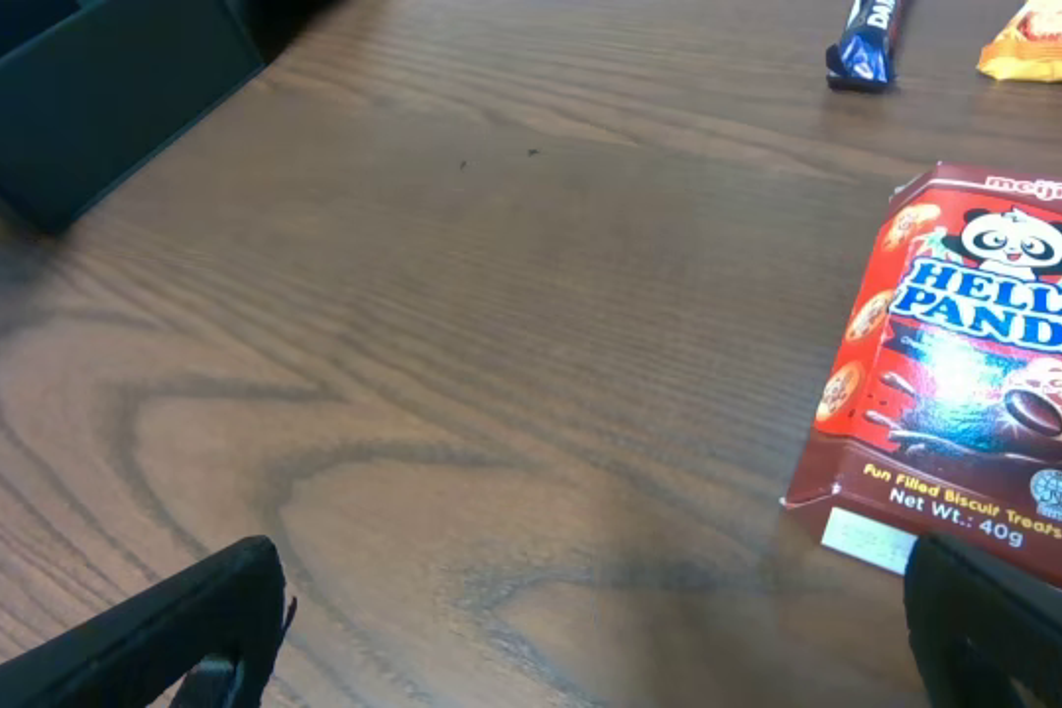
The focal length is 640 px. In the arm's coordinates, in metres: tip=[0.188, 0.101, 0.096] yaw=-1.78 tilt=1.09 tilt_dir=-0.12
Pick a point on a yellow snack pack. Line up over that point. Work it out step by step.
Yellow snack pack: at (1059, 42)
Spot straight below the gripper: (649, 704)
Error right in the image ≈ 0.204 m
Error up in the image ≈ 0.261 m
Image right, in the arm's axes = (cos(yaw), sin(yaw)) = (cos(-1.78), sin(-1.78)) = (-0.208, -0.978)
Image up, in the arm's axes = (-sin(yaw), cos(yaw)) = (0.978, -0.208)
Move = error right · image right + error up · image up = 0.204 · (-0.208, -0.978) + 0.261 · (0.978, -0.208) = (0.213, -0.254) m
Goal = tip + move = (0.188, 0.101) + (0.213, -0.254) = (0.401, -0.153) m
Length of the move = √(0.213² + (-0.254)²) = 0.331 m
Lined up before moving (within 0.02 m)? 0.331 ≥ 0.02, so no
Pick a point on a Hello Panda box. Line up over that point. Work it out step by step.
Hello Panda box: at (964, 443)
Spot straight below the gripper: (649, 704)
Error right in the image ≈ 0.089 m
Error up in the image ≈ 0.053 m
Image right, in the arm's axes = (cos(yaw), sin(yaw)) = (cos(-1.78), sin(-1.78)) = (-0.208, -0.978)
Image up, in the arm's axes = (-sin(yaw), cos(yaw)) = (0.978, -0.208)
Move = error right · image right + error up · image up = 0.089 · (-0.208, -0.978) + 0.053 · (0.978, -0.208) = (0.033, -0.098) m
Goal = tip + move = (0.188, 0.101) + (0.033, -0.098) = (0.221, 0.003) m
Length of the move = √(0.033² + (-0.098)²) = 0.103 m
Lined up before moving (within 0.02 m)? 0.103 ≥ 0.02, so no
